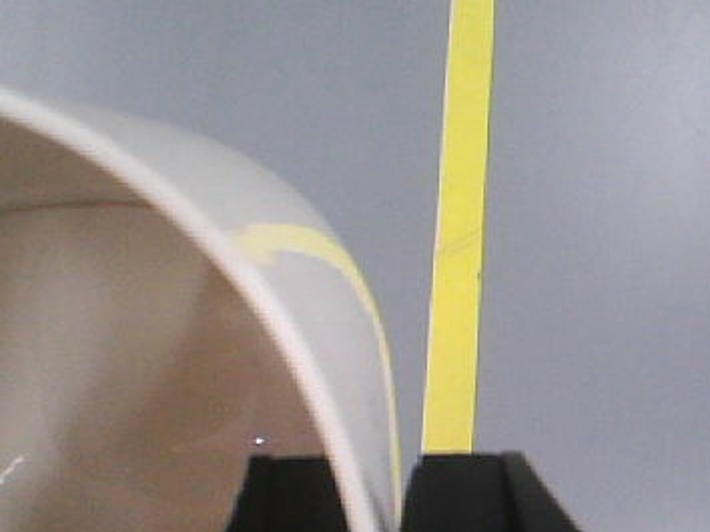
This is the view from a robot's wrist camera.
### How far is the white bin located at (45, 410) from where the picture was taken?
19.4 centimetres

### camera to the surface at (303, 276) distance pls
11.1 centimetres

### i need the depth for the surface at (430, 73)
125.7 centimetres

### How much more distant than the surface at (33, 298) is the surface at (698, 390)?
90.3 centimetres

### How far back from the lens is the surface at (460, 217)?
119.8 centimetres

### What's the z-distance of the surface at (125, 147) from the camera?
9.7 centimetres

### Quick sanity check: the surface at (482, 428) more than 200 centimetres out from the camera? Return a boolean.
False

